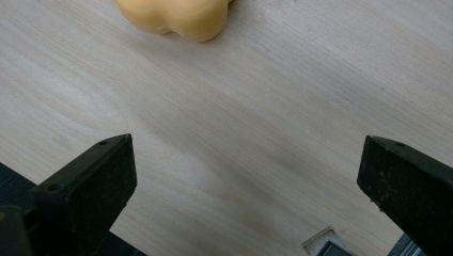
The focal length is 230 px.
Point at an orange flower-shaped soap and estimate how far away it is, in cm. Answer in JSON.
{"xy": [193, 18], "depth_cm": 9.8}
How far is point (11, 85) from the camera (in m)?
0.139
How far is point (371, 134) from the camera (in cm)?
12.9
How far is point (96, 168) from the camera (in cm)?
6.7
